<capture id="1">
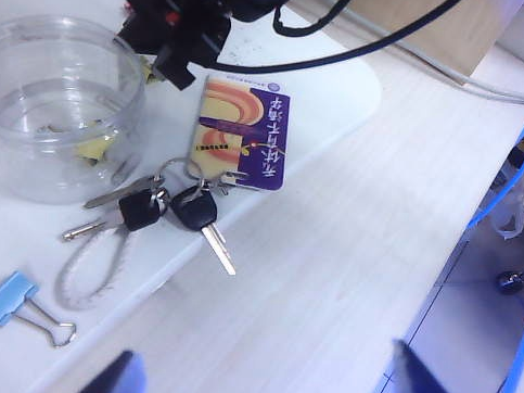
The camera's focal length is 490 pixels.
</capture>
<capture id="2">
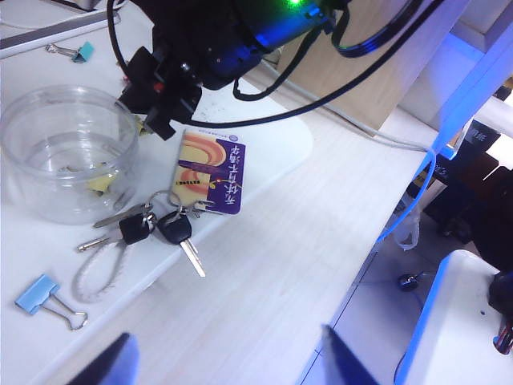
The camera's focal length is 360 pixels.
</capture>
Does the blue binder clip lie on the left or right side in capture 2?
left
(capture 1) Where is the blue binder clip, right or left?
left
